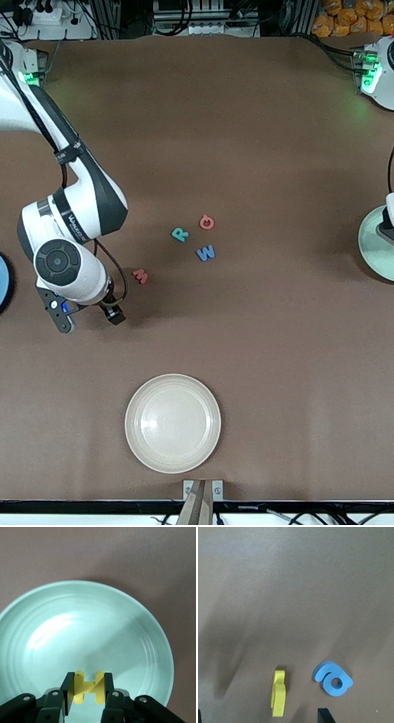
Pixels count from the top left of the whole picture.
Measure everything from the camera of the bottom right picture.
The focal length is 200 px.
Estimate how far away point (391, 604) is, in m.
0.175
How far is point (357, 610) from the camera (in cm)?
17.3
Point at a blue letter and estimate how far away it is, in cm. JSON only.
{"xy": [333, 678], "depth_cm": 18.1}
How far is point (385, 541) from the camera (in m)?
0.165
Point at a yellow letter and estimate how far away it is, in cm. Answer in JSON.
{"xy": [279, 692], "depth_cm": 15.8}
